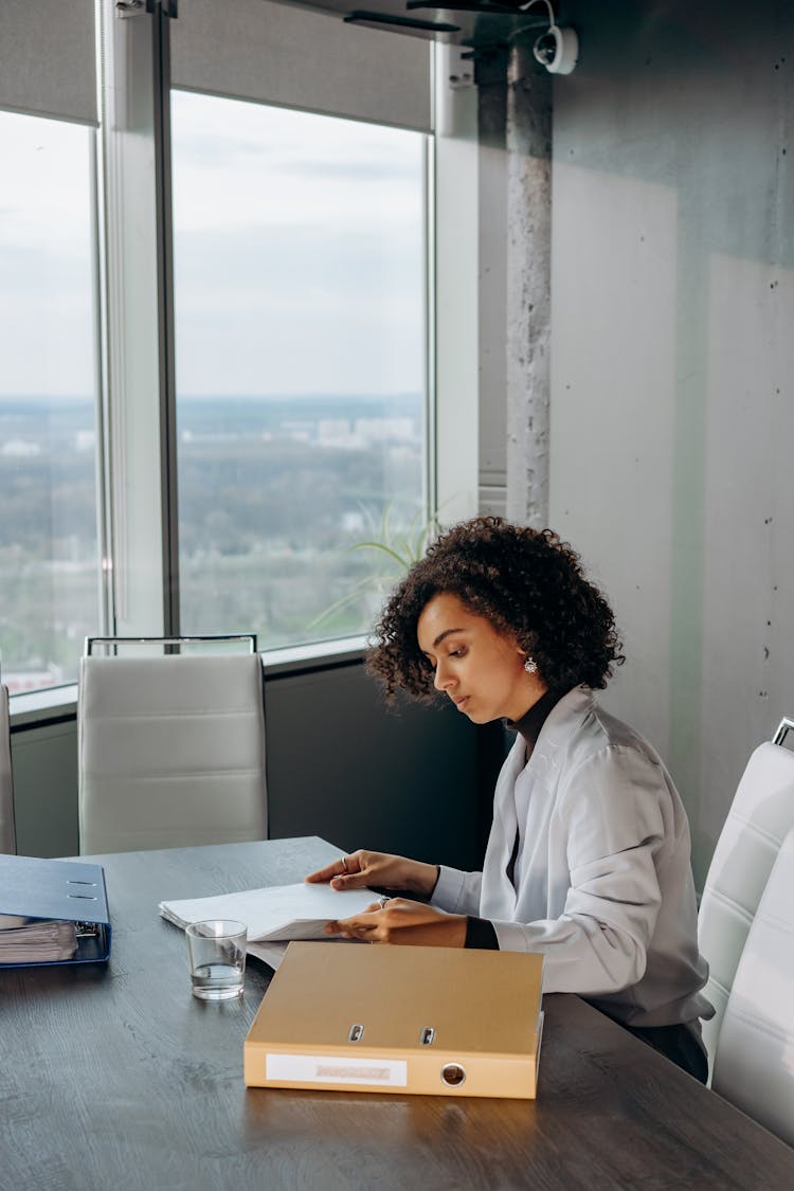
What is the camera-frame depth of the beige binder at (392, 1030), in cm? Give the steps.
Edge pixels: (253, 1019), (542, 1032)
True size parallel to the image plane ≈ 32.0 cm
Apparent size = √((542 − 253)² + (1032 − 1019)²) = 289 px
Focal length ≈ 1270 px
Distance from the camera = focal length × true size ÷ apparent size = 1270 × 32.0 ÷ 289 = 140.6 cm
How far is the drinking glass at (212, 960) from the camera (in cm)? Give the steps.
Edge pixels: (215, 919), (215, 1001)
True size parallel to the image plane ≈ 10.7 cm
Apparent size = 1001 − 919 = 82 px
Distance from the camera = focal length × true size ÷ apparent size = 1270 × 10.7 ÷ 82 = 165.7 cm
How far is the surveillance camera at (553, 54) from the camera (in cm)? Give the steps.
Edge pixels: (556, 25), (556, 75)
True size parallel to the image plane ≈ 15.5 cm
Apparent size = 75 − 25 = 50 px
Distance from the camera = focal length × true size ÷ apparent size = 1270 × 15.5 ÷ 50 = 393.7 cm
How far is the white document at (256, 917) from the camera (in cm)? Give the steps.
Edge pixels: (160, 914), (380, 895)
True size parallel to the image plane ≈ 33.5 cm
Apparent size = √((380 − 160)² + (914 − 895)²) = 221 px
Distance from the camera = focal length × true size ÷ apparent size = 1270 × 33.5 ÷ 221 = 192.5 cm
